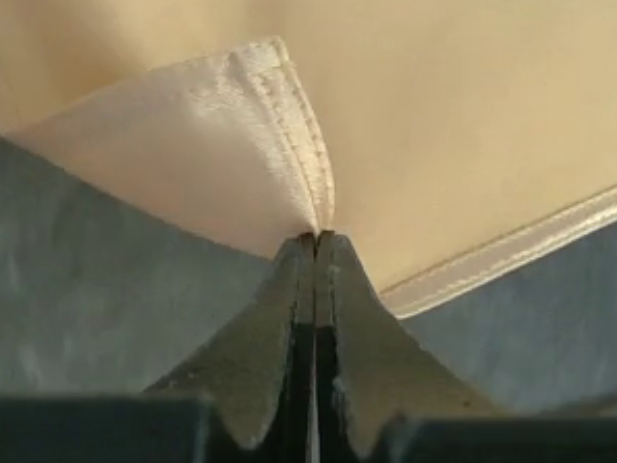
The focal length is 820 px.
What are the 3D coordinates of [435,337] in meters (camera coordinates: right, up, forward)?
(0.074, -0.061, 0.480)

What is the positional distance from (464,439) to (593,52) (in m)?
0.218

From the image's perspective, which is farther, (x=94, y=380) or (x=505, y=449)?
(x=94, y=380)

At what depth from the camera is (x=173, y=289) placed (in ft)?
1.355

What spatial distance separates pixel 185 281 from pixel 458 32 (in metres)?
0.233

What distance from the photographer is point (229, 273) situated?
42.9 centimetres

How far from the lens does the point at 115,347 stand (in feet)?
1.290

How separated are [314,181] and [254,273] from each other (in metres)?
0.289

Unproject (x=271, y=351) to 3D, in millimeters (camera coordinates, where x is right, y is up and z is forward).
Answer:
(-4, -13, 94)

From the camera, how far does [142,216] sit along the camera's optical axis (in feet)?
1.370

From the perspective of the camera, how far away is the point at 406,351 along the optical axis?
94 mm

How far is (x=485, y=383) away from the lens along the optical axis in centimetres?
48.7

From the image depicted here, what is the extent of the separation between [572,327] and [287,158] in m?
0.428

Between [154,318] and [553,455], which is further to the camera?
[154,318]

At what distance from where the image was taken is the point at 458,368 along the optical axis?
48.1 cm

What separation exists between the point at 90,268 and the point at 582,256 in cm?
33.2

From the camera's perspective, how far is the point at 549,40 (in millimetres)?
229

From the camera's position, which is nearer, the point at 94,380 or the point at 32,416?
the point at 32,416

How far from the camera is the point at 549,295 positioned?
0.530 m

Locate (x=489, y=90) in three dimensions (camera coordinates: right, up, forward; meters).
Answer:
(0.050, 0.039, 0.221)
